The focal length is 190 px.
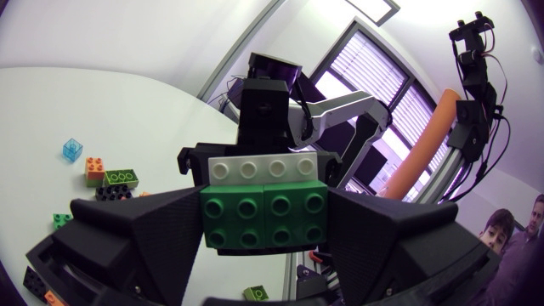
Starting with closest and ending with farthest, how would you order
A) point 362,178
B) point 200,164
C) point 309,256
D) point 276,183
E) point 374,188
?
point 276,183
point 200,164
point 309,256
point 362,178
point 374,188

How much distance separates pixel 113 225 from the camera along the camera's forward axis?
40 millimetres

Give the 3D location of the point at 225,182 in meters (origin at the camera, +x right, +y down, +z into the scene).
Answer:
(-0.022, 0.026, 0.112)

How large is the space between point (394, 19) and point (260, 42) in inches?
67.30

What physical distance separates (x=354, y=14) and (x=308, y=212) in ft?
9.099

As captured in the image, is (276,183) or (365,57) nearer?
(276,183)

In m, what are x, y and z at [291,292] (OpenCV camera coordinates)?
(0.054, 0.286, 0.271)

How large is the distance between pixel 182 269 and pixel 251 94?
142 mm

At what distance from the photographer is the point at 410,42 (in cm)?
165.5

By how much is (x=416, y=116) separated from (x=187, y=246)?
3.152 meters

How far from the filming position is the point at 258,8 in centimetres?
122.6

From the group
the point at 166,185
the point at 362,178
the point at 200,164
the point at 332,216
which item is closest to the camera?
the point at 332,216

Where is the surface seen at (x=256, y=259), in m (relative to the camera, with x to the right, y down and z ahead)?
(-0.014, 0.250, 0.343)

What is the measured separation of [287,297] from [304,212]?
31.2 cm

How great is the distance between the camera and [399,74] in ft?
7.010

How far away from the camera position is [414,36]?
5.126 ft

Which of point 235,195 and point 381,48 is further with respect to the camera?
point 381,48

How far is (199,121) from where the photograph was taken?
2.544 feet

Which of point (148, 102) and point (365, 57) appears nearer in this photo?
point (148, 102)

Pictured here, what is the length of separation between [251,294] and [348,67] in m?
2.683

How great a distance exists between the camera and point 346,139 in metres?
1.822

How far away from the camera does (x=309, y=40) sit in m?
2.108

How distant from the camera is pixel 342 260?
0.072 metres
